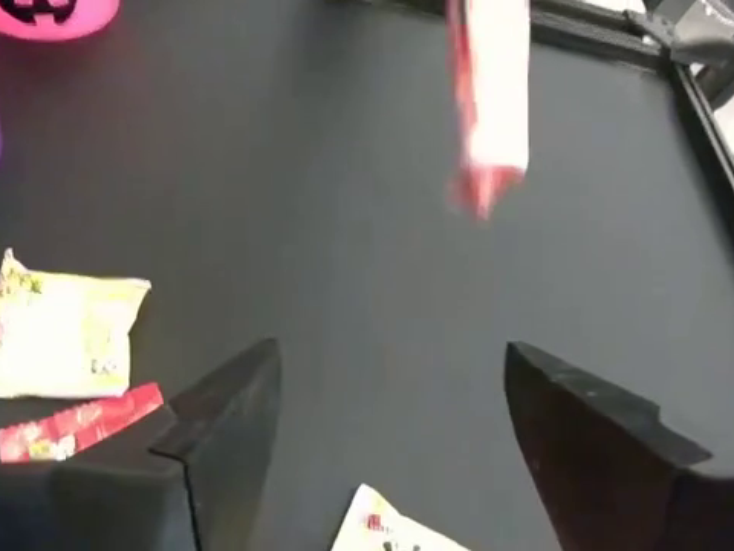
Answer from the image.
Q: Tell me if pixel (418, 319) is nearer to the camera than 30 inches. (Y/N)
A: Y
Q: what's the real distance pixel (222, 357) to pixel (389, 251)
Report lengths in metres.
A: Looks like 0.131 metres.
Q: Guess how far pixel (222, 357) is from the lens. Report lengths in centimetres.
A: 27.4 centimetres.
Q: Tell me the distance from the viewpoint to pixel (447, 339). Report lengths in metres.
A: About 0.317 metres from the camera.
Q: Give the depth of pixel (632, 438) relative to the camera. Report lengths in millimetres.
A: I'd say 65 millimetres.
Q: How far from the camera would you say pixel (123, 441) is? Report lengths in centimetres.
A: It's about 6.4 centimetres away.
